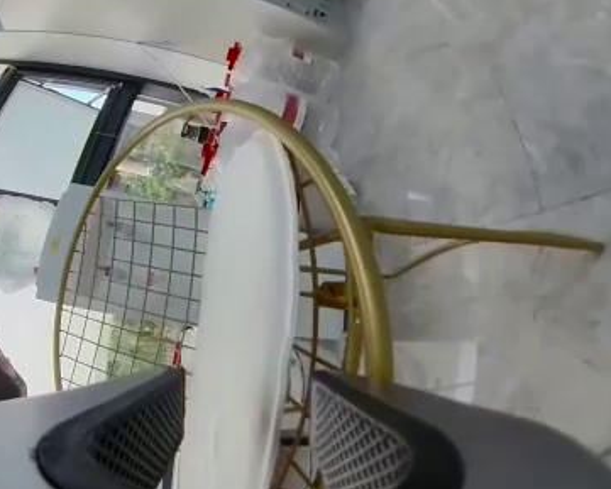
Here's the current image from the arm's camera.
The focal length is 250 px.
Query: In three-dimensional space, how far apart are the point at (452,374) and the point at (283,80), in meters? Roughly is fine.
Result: Best guess: 1.12m.
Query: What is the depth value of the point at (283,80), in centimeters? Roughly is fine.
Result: About 96cm.
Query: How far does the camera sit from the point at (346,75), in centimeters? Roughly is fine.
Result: Approximately 101cm.
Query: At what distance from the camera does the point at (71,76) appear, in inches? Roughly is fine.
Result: Maybe 36in.
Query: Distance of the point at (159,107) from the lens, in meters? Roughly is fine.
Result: Depth: 1.33m.
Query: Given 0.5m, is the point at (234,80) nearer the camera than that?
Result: No.
